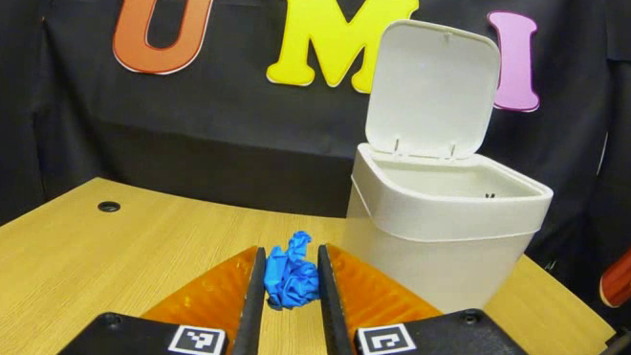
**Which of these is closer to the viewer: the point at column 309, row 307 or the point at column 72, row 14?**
Should be the point at column 309, row 307.

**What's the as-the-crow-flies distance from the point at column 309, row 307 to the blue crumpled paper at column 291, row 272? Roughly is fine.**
Estimated: 33 centimeters.

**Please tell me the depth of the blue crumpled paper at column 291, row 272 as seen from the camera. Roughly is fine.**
Estimated at 14 centimeters.

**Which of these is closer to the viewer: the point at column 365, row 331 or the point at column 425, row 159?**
The point at column 365, row 331 is in front.

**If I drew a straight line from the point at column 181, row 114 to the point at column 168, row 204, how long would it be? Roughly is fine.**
Roughly 24 centimeters.

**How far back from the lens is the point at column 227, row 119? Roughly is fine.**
Maybe 65 centimeters.

